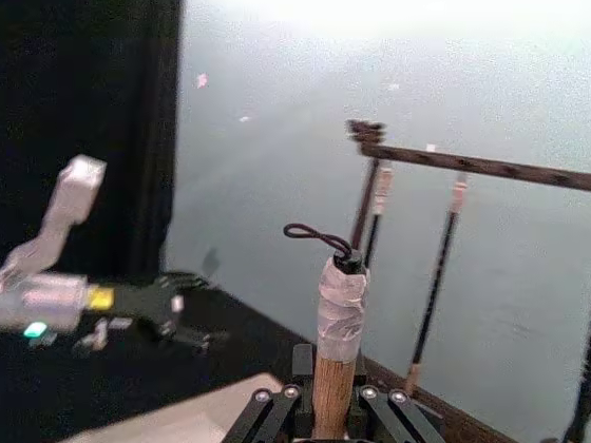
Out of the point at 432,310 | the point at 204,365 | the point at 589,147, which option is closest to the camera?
the point at 432,310

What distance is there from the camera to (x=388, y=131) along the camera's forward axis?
2.067 ft

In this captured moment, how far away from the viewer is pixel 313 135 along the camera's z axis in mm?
740

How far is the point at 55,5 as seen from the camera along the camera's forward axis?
89.9 cm

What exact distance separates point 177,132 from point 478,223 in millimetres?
793

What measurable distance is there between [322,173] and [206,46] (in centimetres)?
48.5

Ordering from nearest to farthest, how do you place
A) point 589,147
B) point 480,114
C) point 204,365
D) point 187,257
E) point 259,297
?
point 589,147 < point 480,114 < point 204,365 < point 259,297 < point 187,257

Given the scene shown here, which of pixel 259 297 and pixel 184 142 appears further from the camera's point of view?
pixel 184 142

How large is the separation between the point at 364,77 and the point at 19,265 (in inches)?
20.90

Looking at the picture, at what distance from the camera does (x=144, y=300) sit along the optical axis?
0.448 metres

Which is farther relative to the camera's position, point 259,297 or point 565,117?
point 259,297

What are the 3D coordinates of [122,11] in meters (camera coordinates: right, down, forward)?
(-0.400, -0.489, 0.971)

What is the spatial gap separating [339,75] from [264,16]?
0.251 m

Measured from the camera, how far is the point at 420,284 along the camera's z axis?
0.593m

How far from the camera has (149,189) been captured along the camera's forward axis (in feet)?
3.460

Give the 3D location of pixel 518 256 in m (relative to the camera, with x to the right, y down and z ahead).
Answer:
(0.274, 0.043, 0.499)

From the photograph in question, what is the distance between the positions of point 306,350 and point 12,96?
99.6cm

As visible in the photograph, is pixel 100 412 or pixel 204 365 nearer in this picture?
pixel 100 412

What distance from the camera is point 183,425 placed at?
1.524 feet

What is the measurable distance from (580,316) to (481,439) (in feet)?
0.640

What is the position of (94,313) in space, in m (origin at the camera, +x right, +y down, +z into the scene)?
(-0.199, 0.092, 0.415)

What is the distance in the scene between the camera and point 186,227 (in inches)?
41.12

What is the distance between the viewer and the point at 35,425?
430 mm
